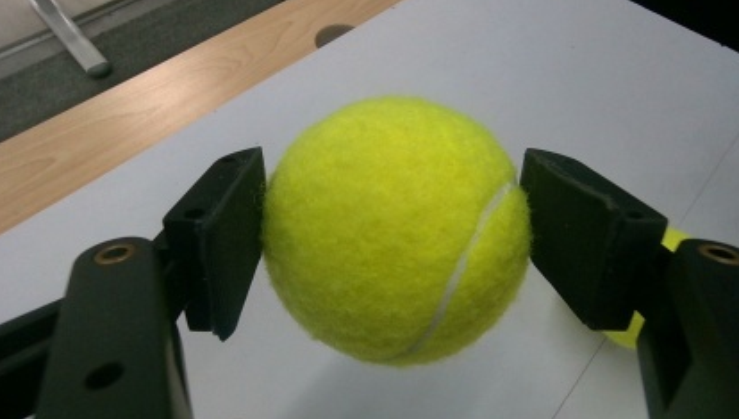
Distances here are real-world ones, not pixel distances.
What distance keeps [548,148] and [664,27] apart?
0.224 metres

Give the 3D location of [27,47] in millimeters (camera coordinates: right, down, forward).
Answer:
(-1155, -549, 1293)

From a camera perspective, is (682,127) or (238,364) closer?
(238,364)

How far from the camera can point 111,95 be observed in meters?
0.330

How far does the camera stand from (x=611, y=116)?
317 mm

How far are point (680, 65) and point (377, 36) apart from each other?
281 mm

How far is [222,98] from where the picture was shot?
335 millimetres

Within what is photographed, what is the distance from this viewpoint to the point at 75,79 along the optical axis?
1.232 meters

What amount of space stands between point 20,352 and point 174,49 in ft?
5.007

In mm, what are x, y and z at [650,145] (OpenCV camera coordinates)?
(221, -51, 304)

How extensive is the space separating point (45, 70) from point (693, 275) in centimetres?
168.1

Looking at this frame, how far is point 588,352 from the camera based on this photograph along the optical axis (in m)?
0.220

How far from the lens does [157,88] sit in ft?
1.105

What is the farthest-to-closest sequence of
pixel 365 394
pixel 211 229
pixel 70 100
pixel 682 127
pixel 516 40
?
pixel 70 100, pixel 516 40, pixel 682 127, pixel 365 394, pixel 211 229

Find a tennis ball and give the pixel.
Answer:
(395, 229)

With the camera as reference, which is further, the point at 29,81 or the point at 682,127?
the point at 29,81

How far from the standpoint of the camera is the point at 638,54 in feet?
1.183

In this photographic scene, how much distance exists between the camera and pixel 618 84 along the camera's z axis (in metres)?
0.338
